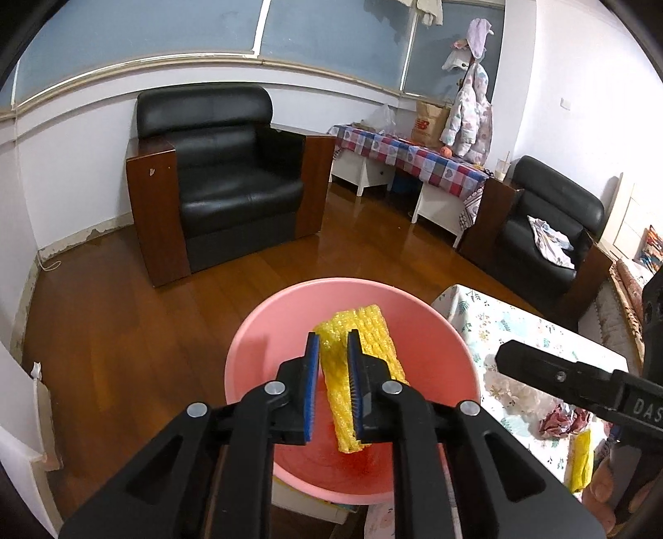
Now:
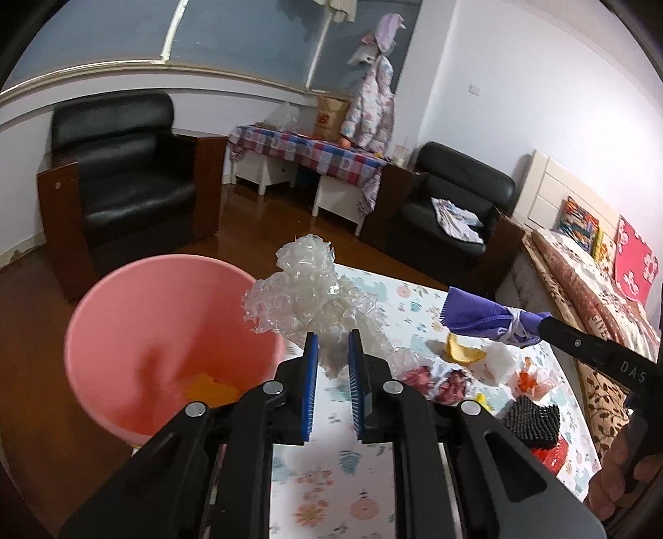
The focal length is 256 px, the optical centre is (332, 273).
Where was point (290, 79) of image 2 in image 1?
[383, 81]
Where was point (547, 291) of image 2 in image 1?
[628, 327]
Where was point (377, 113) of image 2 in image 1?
[476, 122]
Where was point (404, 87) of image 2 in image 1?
[498, 97]
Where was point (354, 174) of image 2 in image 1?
[456, 185]
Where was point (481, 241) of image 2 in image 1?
[572, 266]
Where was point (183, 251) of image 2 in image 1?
[283, 249]
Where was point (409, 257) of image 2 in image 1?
[504, 276]
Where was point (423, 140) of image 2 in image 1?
[519, 153]
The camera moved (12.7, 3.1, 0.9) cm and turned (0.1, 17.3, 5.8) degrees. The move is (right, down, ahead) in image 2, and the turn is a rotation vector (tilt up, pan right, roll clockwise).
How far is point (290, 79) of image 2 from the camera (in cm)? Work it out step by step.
In image 1: (383, 81)
Lens distortion: too large to triangulate
Depth ≈ 188.9 cm
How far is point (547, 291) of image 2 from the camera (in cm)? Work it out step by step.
In image 1: (628, 327)
Lens distortion: too large to triangulate
Depth ≈ 70.7 cm
